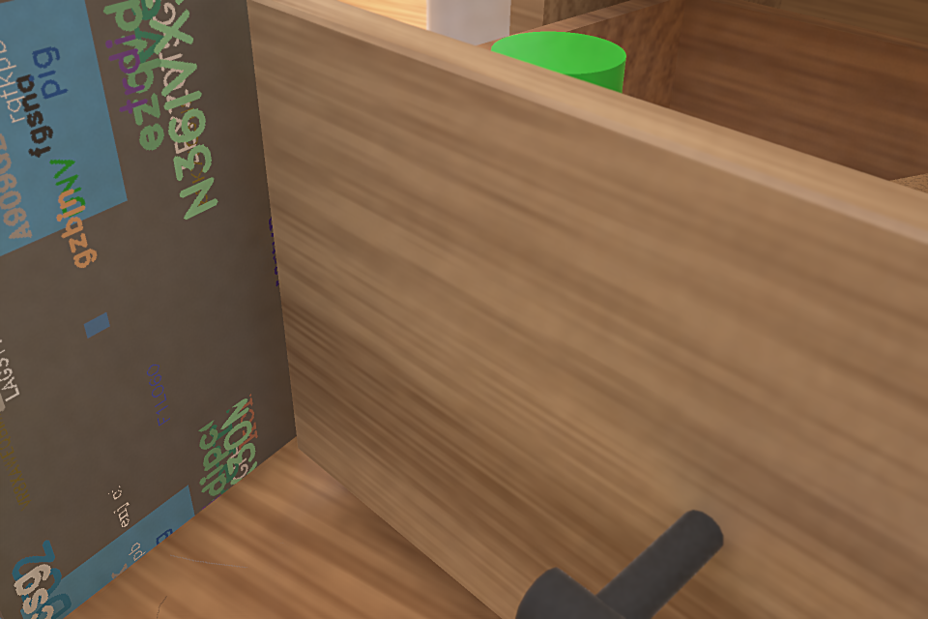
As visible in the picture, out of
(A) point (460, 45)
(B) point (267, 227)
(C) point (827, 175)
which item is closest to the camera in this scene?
(C) point (827, 175)

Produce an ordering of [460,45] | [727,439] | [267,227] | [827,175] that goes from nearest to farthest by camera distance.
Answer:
[827,175] → [727,439] → [460,45] → [267,227]

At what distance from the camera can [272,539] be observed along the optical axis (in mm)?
247

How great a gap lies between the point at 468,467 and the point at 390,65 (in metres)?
0.086

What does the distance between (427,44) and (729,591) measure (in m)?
0.108

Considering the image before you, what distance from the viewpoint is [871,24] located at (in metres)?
0.344

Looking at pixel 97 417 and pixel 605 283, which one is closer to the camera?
pixel 605 283

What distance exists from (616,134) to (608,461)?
2.38 inches

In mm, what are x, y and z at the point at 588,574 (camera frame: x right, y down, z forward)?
(25, 53, 177)

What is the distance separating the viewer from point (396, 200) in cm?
17.5

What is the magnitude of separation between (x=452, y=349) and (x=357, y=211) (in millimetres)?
36

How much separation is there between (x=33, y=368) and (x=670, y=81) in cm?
21.4

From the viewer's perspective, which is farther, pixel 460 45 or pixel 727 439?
pixel 460 45

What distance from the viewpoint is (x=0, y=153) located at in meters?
0.169

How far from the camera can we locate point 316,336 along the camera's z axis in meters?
0.221

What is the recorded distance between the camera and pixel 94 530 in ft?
0.729

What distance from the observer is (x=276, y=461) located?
0.272 m

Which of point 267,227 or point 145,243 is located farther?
point 267,227

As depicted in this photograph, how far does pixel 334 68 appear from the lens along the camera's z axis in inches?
6.79

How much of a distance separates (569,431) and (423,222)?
1.90 inches

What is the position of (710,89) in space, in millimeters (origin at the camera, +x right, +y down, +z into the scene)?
(81, -72, 291)

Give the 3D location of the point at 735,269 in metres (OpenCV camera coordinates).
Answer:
(0.038, -0.006, 0.124)

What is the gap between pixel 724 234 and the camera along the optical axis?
0.123m
